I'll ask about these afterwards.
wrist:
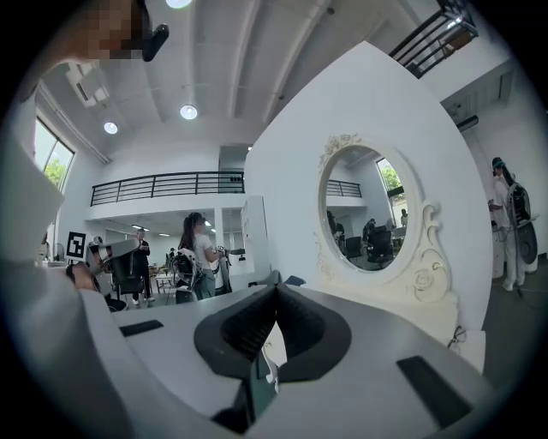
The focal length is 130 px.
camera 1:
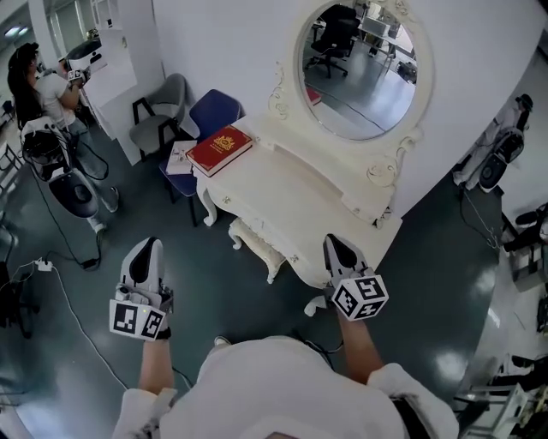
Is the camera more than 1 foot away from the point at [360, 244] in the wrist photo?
yes
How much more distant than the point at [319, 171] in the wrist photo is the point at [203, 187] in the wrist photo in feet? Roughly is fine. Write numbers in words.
ten feet
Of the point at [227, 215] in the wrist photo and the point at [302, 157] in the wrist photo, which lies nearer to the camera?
the point at [302, 157] in the wrist photo
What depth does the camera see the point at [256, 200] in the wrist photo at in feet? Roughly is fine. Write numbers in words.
seven feet
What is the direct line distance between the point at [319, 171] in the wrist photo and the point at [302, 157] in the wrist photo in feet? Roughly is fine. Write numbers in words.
one foot
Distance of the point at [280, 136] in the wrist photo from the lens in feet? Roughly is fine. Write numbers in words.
four feet
